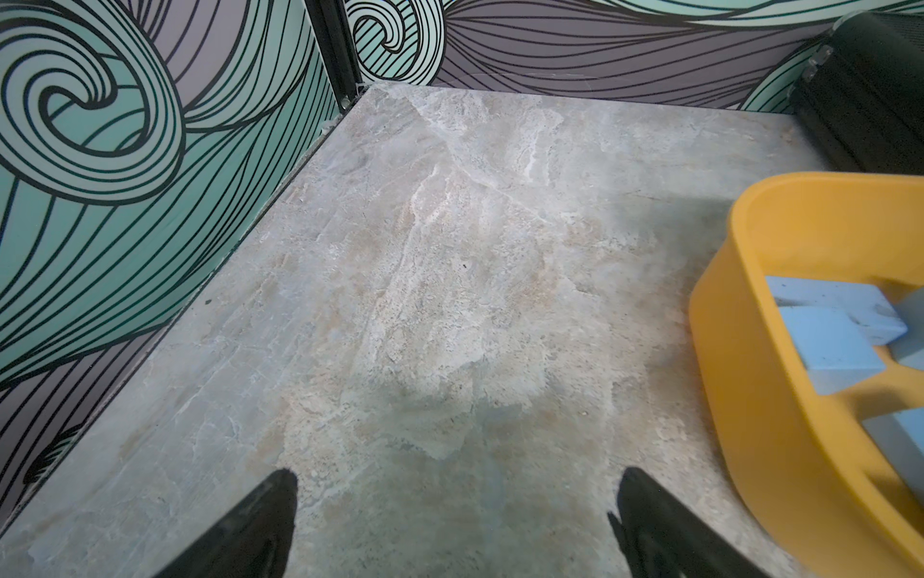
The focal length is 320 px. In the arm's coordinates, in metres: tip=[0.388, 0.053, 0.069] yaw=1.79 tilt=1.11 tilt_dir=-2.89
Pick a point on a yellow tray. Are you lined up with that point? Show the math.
Yellow tray: pixel (816, 225)
Going straight down, the gripper lands at: (465, 504)
Gap right in the image ≈ 0.185 m
Gap up in the image ≈ 0.109 m
Image right, in the arm's axes = (cos(yaw), sin(yaw)) = (cos(1.79), sin(1.79)) = (-0.217, 0.976)
Image up, in the arm's axes = (-sin(yaw), cos(yaw)) = (-0.976, -0.217)
Move = gap right · image right + gap up · image up = 0.185 · (-0.217, 0.976) + 0.109 · (-0.976, -0.217) = (-0.147, 0.157) m
Goal = tip + move = (0.388, 0.053) + (-0.147, 0.157) = (0.241, 0.210) m
Distance to move = √((-0.147)² + 0.157²) = 0.215 m
Lined up (within 0.02 m)? 0.215 ≥ 0.02, so no
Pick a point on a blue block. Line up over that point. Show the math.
Blue block: pixel (839, 356)
Going straight down, the gripper lands at: (465, 504)
Gap right in the image ≈ 0.165 m
Gap up in the image ≈ 0.047 m
Image right, in the arm's axes = (cos(yaw), sin(yaw)) = (cos(1.79), sin(1.79)) = (-0.217, 0.976)
Image up, in the arm's axes = (-sin(yaw), cos(yaw)) = (-0.976, -0.217)
Move = gap right · image right + gap up · image up = 0.165 · (-0.217, 0.976) + 0.047 · (-0.976, -0.217) = (-0.082, 0.151) m
Goal = tip + move = (0.388, 0.053) + (-0.082, 0.151) = (0.306, 0.204) m
Distance to move = √((-0.082)² + 0.151²) = 0.172 m
Lined up to begin with (within 0.02 m)? 0.172 ≥ 0.02, so no
